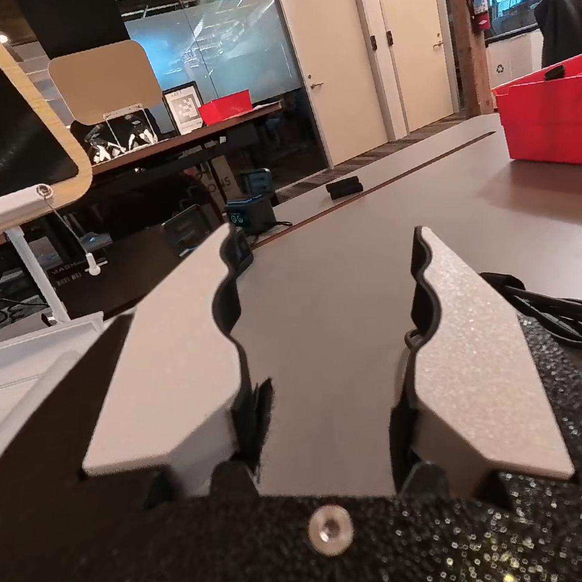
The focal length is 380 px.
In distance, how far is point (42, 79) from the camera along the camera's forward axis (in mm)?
3125

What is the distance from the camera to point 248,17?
11.894ft

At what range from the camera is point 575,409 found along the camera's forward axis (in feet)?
0.22

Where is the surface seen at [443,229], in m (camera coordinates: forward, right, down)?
(0.402, 0.171, -0.069)

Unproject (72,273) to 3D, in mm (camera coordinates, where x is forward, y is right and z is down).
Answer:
(593, -316, -29)

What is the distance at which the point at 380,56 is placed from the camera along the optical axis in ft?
13.75

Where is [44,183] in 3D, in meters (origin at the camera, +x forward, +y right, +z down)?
(0.398, -0.241, -0.109)

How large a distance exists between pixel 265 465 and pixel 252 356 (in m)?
0.11

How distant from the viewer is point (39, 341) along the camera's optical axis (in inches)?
14.58

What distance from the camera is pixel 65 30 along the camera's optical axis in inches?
52.32

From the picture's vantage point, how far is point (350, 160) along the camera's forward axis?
440.8cm

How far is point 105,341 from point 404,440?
0.545 ft

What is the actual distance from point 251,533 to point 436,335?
53 millimetres

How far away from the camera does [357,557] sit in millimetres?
49

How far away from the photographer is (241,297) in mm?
430
